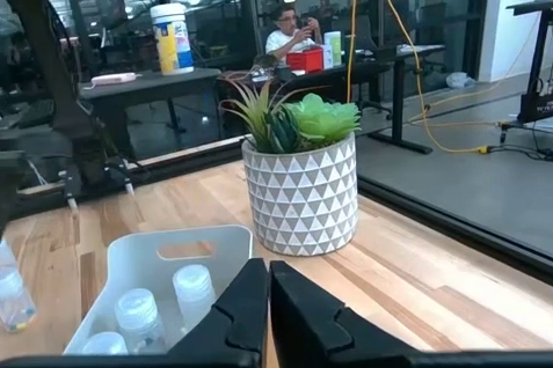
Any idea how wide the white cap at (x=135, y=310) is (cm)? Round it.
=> 3 cm.
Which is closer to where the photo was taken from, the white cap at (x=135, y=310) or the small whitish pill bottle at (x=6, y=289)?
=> The white cap.
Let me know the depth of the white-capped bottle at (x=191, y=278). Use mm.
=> 322 mm.
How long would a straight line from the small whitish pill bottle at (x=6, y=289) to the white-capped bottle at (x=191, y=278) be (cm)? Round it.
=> 20 cm.
